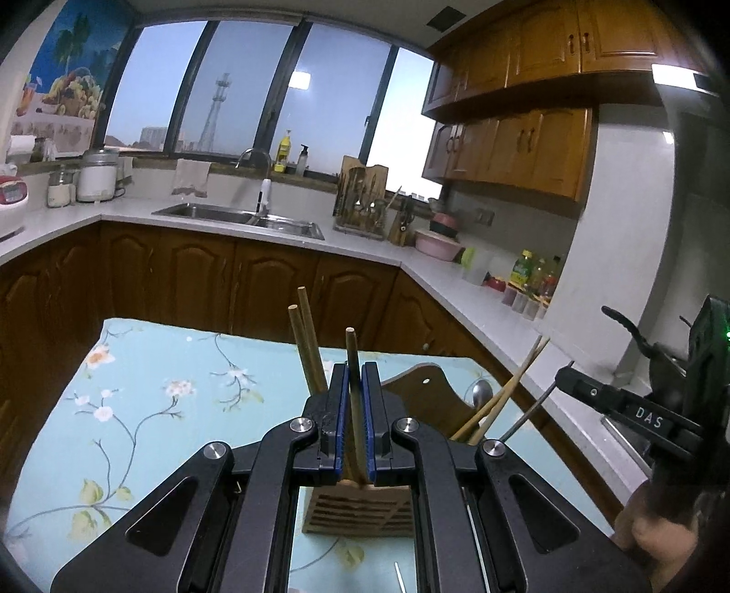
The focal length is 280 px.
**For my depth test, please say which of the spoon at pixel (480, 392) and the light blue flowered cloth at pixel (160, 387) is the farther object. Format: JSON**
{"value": "light blue flowered cloth"}

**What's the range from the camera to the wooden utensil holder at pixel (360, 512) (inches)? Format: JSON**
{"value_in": 7.3}

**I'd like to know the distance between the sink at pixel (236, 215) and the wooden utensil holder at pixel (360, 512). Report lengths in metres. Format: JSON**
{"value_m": 1.470}

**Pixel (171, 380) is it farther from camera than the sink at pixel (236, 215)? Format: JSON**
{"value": false}

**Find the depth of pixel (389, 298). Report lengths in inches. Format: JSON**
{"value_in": 51.7}

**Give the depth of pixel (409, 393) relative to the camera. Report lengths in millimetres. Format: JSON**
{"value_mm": 215}

